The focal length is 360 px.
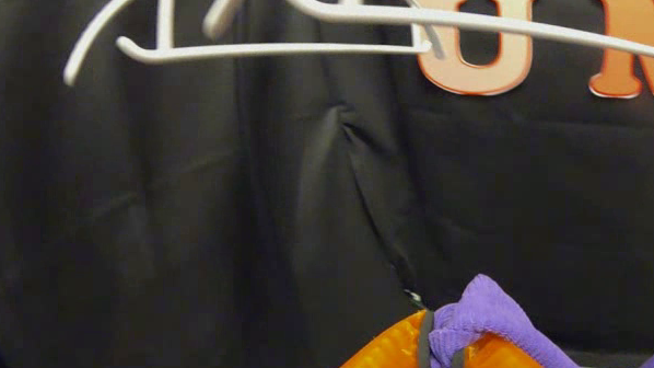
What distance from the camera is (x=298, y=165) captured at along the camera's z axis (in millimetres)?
882

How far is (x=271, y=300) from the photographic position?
2.498ft

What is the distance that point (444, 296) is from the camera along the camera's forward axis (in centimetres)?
112.3

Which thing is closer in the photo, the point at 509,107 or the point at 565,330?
the point at 509,107

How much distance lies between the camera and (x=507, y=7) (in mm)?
570

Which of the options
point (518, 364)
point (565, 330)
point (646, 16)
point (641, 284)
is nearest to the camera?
point (518, 364)

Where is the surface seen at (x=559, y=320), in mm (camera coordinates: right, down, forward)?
(718, 551, 896)

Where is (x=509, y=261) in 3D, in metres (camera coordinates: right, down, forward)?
(0.518, 0.274, 0.909)

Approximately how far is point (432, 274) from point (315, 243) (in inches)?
17.85

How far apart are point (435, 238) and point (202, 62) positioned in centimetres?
83.9

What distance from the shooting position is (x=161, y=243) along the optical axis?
0.534m

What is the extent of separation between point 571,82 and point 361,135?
0.572 meters

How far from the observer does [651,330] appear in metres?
0.695

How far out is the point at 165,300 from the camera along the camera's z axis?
0.525m

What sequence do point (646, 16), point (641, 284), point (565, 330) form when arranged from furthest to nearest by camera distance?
point (565, 330) > point (641, 284) > point (646, 16)

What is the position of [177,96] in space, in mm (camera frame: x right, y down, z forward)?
(-275, -159, 565)

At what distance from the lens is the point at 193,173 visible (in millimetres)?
601

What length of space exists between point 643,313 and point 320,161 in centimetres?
114.2

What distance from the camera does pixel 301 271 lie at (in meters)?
0.864

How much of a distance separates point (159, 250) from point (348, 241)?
0.589 meters

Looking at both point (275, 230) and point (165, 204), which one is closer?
point (165, 204)

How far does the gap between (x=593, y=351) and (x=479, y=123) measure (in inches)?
41.69

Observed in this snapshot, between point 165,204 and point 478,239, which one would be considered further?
point 478,239
